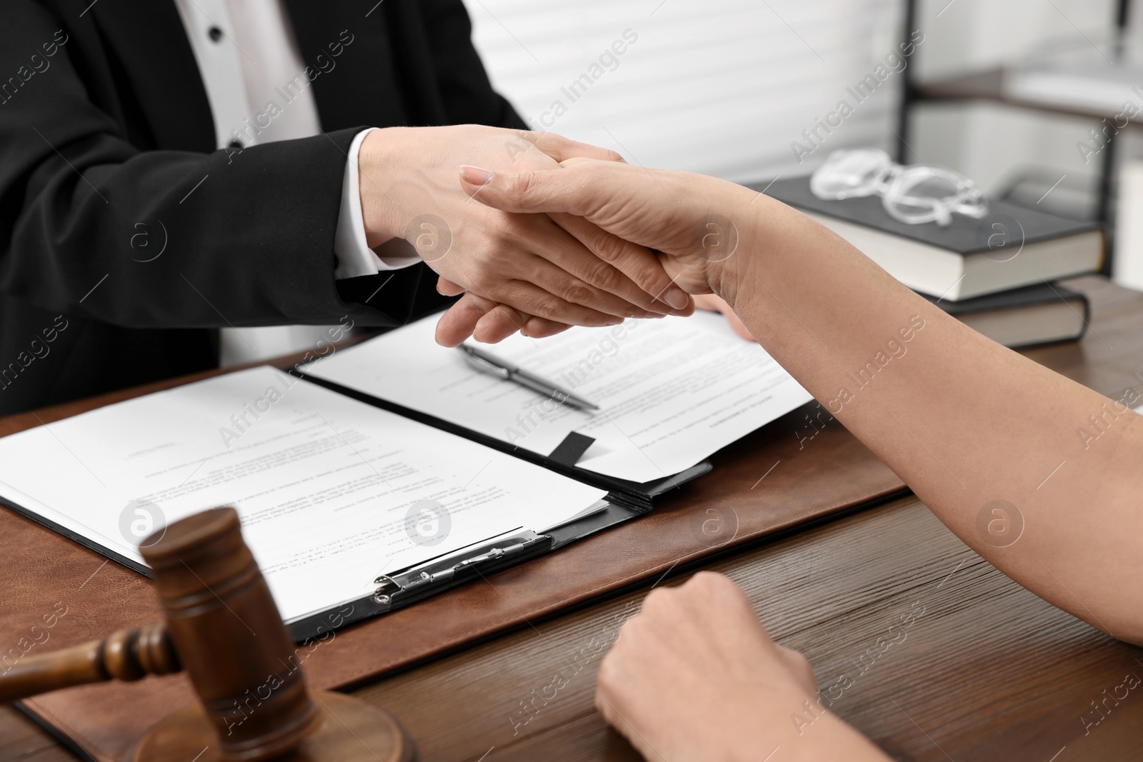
Operator: What would a ruler say the stacked book at pixel (971, 262) is, lengthwise?
Robot: 23.8 cm.
Operator: For the white eyeglasses at pixel (899, 185) and the white shirt cuff at pixel (354, 228), which is farther from the camera?
Robot: The white eyeglasses.
Operator: For the clipboard at pixel (458, 570) and the white document at pixel (604, 367), whose distance to the camera is larger?
Robot: The white document.
Operator: Work out how long the white document at pixel (604, 367) is.
Robot: 30.9 cm.
Operator: What's the straight distance from the clipboard at pixel (458, 570) over to the white shirt cuff at pixel (354, 228)?
Robot: 26.6 cm.
Operator: distance the stacked book at pixel (971, 262) and the metal clipboard clip at pixel (455, 568)
Robot: 45.7 cm.
Operator: Of the two, the stacked book at pixel (971, 262) and the metal clipboard clip at pixel (455, 568), which one is farther back?
Robot: The stacked book.
